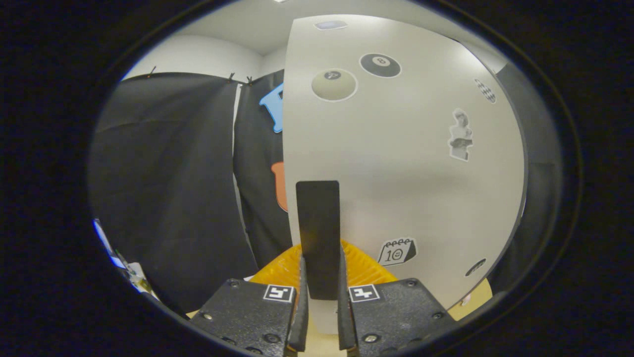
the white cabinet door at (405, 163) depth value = 0.143 metres
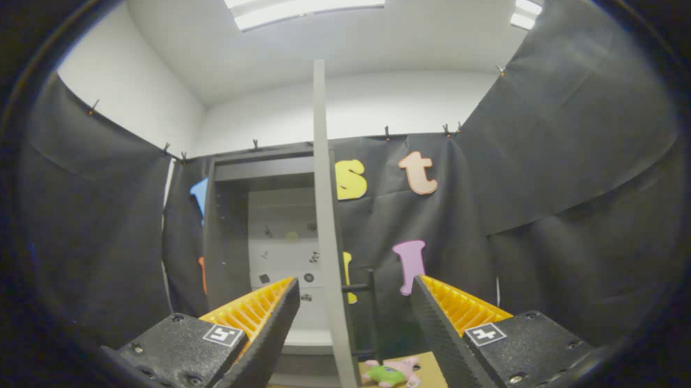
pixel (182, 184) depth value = 1.061 metres
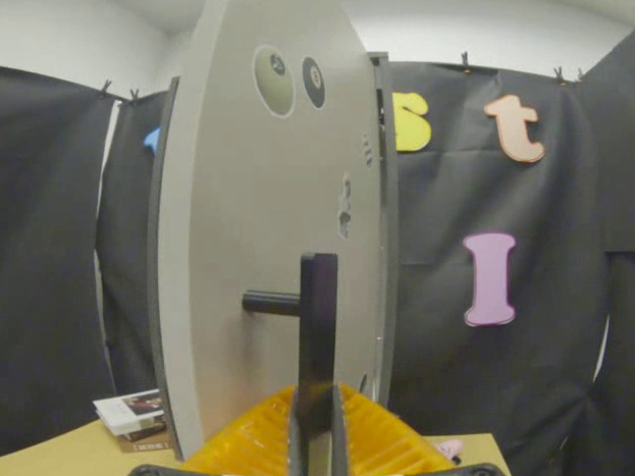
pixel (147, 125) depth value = 1.115 metres
